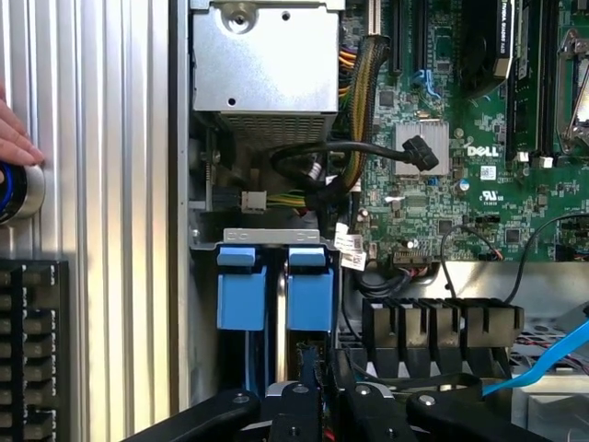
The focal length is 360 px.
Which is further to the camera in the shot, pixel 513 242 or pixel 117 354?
pixel 117 354

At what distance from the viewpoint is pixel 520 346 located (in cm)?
27.9

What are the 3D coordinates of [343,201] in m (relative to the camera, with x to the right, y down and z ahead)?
(0.035, -0.017, 0.257)

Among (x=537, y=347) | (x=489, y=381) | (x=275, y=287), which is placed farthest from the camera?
(x=537, y=347)

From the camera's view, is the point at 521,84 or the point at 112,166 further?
the point at 112,166

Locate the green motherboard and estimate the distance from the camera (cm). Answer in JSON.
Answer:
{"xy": [479, 121], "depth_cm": 30.4}

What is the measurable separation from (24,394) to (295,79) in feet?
1.089

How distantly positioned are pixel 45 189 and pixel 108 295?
0.111m

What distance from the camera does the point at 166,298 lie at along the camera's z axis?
0.330 metres

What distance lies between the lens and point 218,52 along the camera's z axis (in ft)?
0.510

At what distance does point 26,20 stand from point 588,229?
0.524 metres

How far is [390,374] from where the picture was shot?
0.228 metres

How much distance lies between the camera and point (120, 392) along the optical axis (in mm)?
332

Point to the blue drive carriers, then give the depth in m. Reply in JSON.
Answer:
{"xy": [305, 300], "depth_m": 0.170}

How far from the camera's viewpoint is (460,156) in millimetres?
305

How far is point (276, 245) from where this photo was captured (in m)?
0.172

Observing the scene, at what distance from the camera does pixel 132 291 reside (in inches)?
12.95

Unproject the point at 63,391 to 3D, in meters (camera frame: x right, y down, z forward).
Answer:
(-0.204, 0.147, 0.316)

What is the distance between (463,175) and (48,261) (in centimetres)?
36.2
